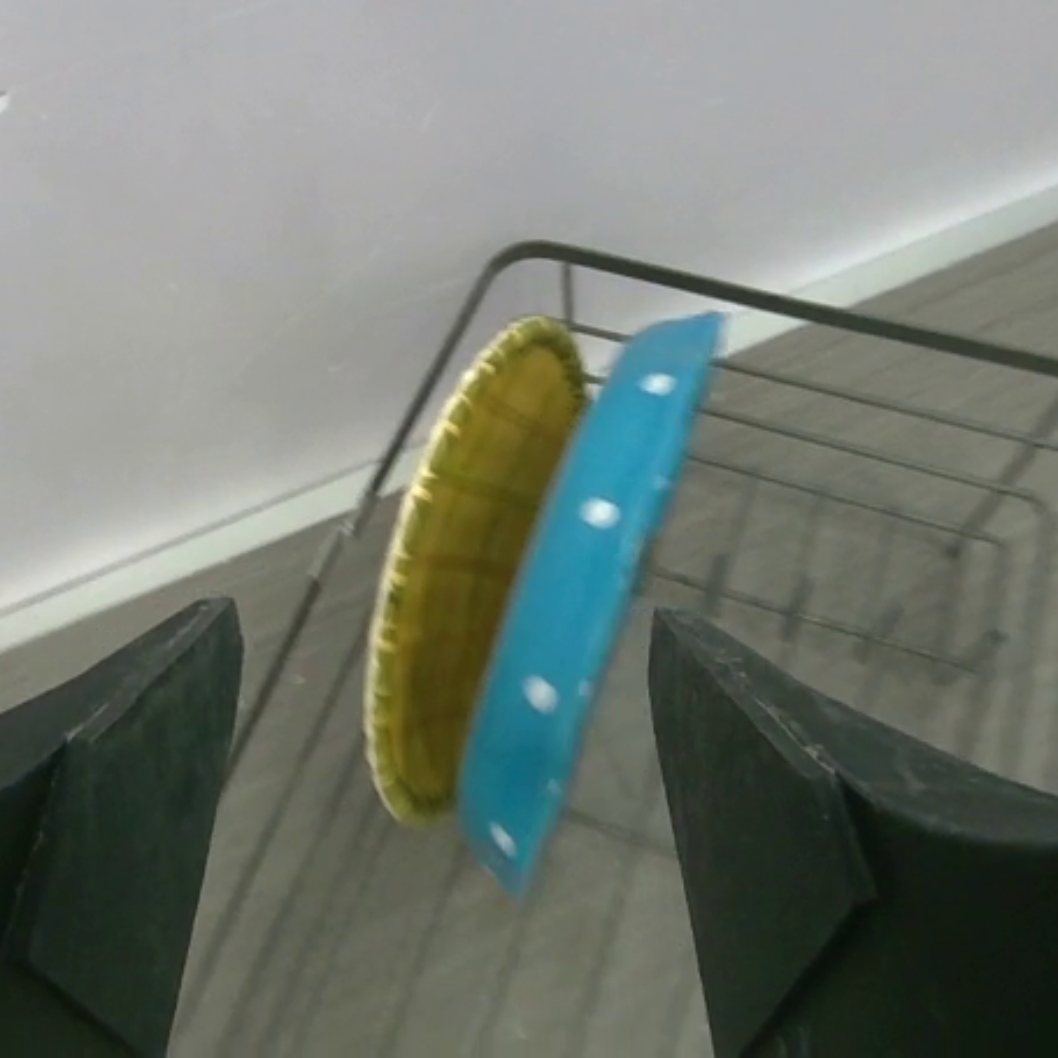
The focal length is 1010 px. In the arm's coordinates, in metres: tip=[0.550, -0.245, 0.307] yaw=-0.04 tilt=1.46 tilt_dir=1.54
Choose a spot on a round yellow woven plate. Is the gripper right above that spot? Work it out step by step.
Round yellow woven plate: at (468, 552)
Spot straight below the gripper: (500, 880)
Error right in the picture ≈ -0.004 m
Error up in the picture ≈ 0.082 m
Picture right, in the arm's axes = (cos(yaw), sin(yaw)) = (cos(-0.04), sin(-0.04)) = (0.999, -0.040)
Picture up, in the arm's axes = (-sin(yaw), cos(yaw)) = (0.040, 0.999)
Move = error right * picture right + error up * picture up = -0.004 * (0.999, -0.040) + 0.082 * (0.040, 0.999) = (-0.001, 0.082) m
Target = tip + move = (0.550, -0.245) + (-0.001, 0.082) = (0.549, -0.163) m
Distance to move = sqrt((-0.001)^2 + 0.082^2) = 0.082 m
Lined up (within 0.02 m)? 0.082 >= 0.02, so no
